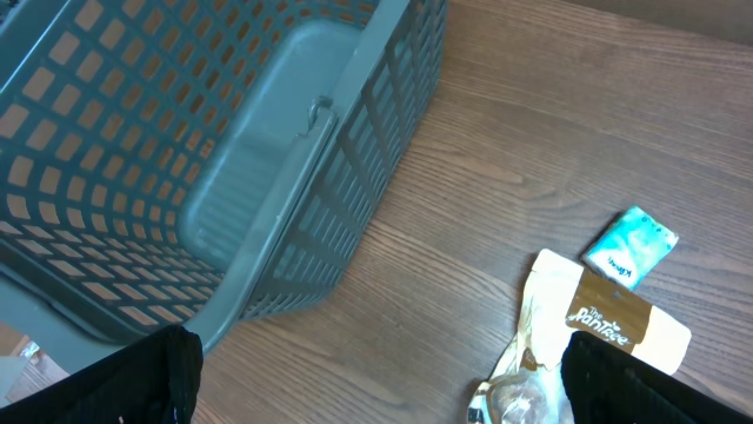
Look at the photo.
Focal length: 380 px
What is the distance that the fingertips are from the teal packet? [cm] 38.2 cm
